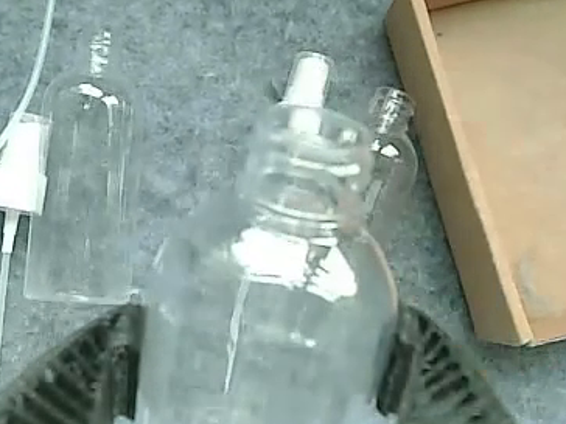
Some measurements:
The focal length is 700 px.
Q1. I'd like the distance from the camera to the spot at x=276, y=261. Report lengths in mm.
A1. 121 millimetres, roughly.

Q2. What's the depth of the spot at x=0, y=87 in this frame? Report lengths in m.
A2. Depth: 0.298 metres.

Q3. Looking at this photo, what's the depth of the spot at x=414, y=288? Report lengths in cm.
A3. Looks like 31.3 centimetres.

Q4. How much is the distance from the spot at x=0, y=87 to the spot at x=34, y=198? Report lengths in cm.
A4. Roughly 5.8 centimetres.

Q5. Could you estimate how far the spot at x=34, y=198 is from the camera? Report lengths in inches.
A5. It's roughly 11.0 inches from the lens.

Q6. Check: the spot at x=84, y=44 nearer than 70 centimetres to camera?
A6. Yes

